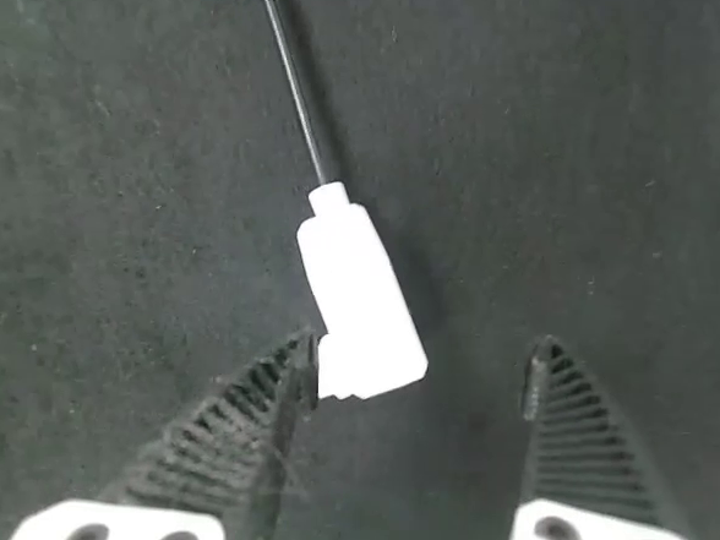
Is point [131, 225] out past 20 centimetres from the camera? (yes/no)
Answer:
No.
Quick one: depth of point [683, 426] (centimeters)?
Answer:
Roughly 17.7 centimetres from the viewpoint.
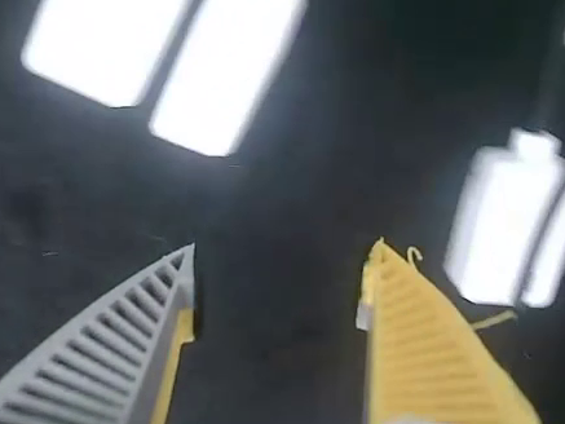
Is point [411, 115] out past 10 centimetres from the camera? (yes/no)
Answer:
Yes.
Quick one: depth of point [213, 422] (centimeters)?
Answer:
Roughly 24.4 centimetres from the viewpoint.
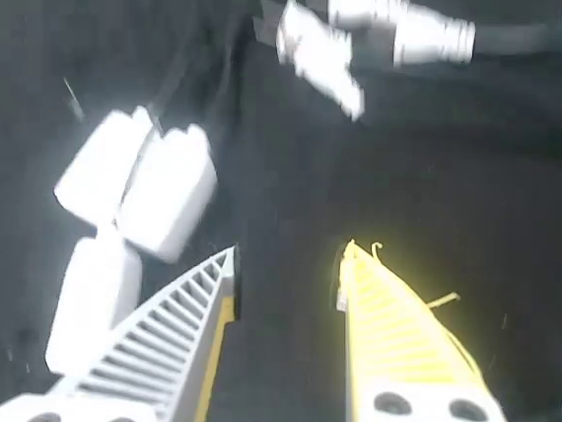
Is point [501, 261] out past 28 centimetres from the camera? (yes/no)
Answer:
No.
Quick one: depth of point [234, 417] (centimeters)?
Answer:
Roughly 18.8 centimetres from the viewpoint.
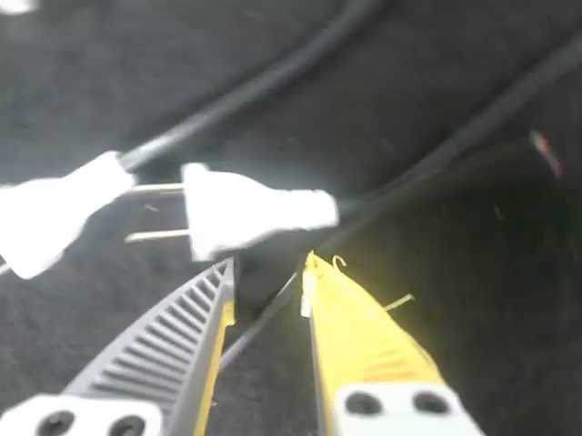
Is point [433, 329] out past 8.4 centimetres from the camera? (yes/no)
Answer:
Yes.
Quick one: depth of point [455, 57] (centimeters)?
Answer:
Roughly 12.8 centimetres from the viewpoint.
